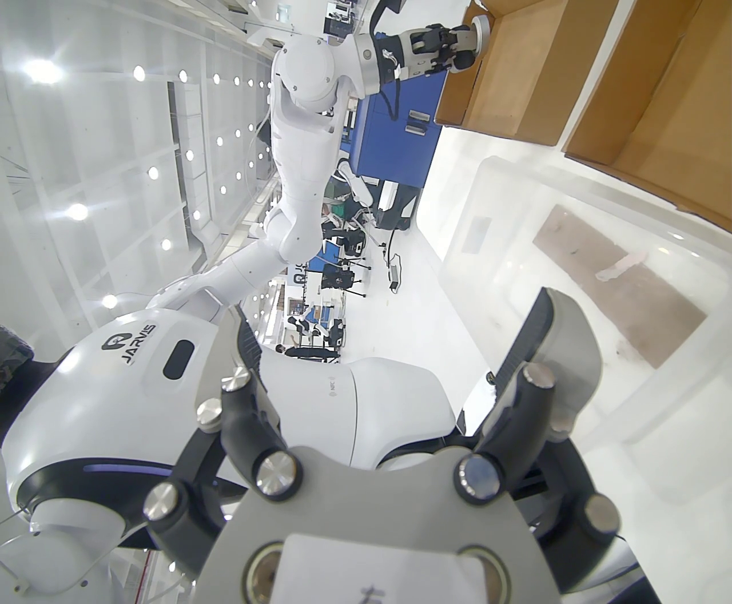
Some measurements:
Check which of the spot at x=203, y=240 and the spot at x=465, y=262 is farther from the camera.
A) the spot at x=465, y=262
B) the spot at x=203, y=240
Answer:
B)
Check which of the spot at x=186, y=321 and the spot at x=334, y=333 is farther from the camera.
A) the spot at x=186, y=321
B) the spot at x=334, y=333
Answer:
B)
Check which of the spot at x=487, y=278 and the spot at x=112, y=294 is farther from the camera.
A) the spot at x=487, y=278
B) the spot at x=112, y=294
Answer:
B)
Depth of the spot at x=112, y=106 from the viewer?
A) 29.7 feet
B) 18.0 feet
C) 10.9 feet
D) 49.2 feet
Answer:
C)
